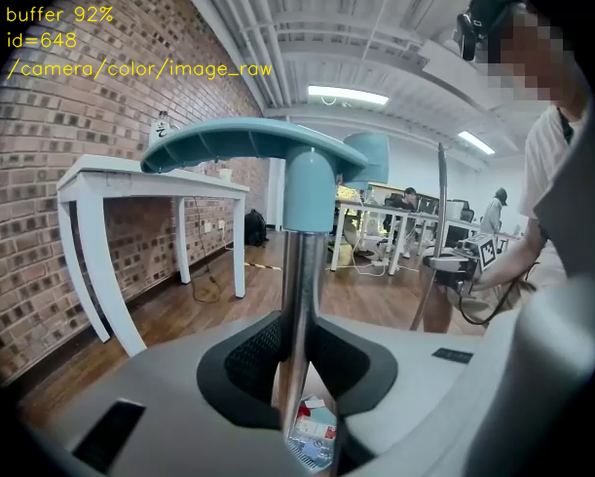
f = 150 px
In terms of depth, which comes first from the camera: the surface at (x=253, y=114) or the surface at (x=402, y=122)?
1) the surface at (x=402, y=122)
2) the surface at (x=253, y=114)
2) the surface at (x=253, y=114)
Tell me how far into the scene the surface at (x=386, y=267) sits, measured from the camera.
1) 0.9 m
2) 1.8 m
2) 1.8 m
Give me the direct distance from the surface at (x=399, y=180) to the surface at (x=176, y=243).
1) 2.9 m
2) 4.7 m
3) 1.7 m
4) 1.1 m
2) 4.7 m
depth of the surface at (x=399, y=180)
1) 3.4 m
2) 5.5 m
1) 3.4 m
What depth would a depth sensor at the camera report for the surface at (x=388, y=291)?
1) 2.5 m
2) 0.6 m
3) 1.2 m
3) 1.2 m
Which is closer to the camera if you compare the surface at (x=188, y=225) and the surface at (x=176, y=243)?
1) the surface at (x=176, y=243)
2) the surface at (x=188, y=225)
1) the surface at (x=176, y=243)
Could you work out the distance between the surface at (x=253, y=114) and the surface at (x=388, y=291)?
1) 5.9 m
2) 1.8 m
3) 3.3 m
3) 3.3 m
